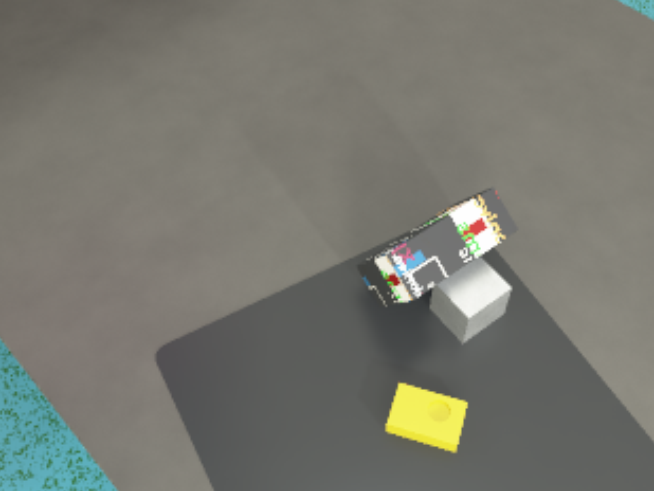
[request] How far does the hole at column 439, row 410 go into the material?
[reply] 6mm
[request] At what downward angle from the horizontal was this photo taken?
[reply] 55 deg
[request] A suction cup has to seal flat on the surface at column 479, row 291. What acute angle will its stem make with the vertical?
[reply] 0 deg
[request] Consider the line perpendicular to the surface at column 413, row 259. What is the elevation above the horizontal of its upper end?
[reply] 58 deg
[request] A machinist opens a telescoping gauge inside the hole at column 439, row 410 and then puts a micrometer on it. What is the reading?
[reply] 20mm
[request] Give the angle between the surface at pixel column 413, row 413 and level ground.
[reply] 0 deg
